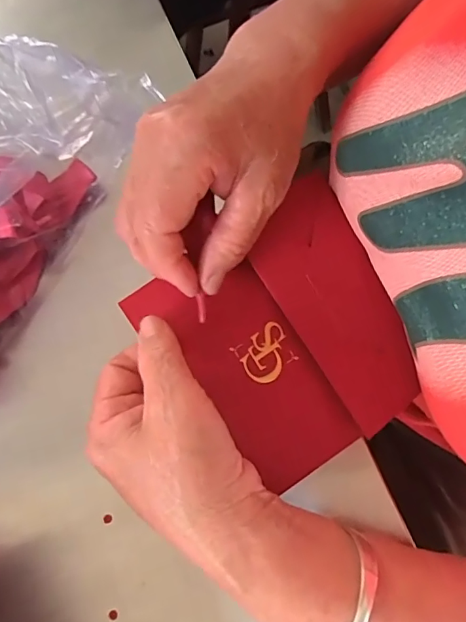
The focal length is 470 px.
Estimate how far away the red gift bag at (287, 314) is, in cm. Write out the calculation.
Endpoints: (150, 280), (292, 487)
Actual size ≈ 13.6 cm
Size in pixels = √((292 − 150)² + (487 − 280)²) = 251 px
Distance = focal length × actual size / size in pixels = 470 × 13.6 / 251 = 25.5 cm
